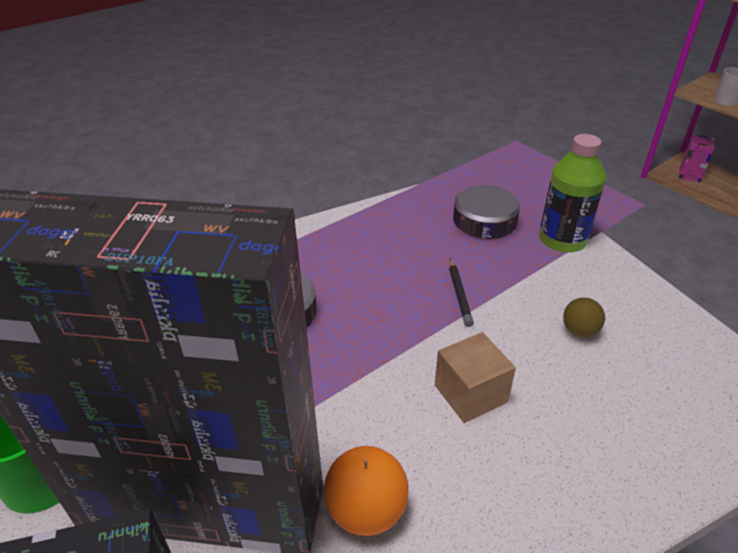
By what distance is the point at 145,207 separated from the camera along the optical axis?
0.34m

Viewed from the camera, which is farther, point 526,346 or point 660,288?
point 660,288

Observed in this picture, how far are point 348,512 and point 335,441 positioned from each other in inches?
4.17

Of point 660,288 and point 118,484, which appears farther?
point 660,288

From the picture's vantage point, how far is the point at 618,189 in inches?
78.59

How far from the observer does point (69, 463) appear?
0.43 m

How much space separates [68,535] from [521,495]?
0.35 meters

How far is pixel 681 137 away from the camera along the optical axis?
7.406ft

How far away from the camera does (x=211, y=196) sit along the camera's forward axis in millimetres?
1981

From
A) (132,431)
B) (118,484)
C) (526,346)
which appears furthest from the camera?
(526,346)

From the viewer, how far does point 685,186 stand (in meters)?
1.99

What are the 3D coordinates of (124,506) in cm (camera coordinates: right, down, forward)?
(-18.5, 17.4, 46.1)

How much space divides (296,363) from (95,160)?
206.6cm

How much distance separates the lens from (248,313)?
306mm

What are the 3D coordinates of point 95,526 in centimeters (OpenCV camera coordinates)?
(-18.9, 17.3, 42.0)

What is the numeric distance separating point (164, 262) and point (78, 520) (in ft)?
1.00

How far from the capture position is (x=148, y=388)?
0.36m
